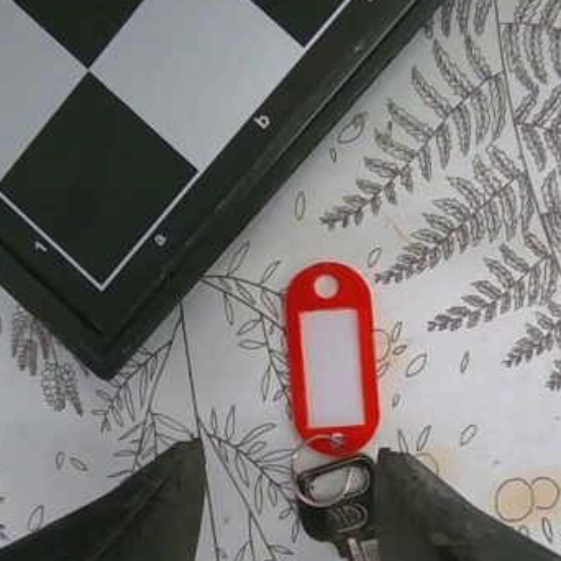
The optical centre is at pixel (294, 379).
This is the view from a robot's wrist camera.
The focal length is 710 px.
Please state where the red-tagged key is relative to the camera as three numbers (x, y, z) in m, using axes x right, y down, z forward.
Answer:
(0.008, -0.021, 0.179)
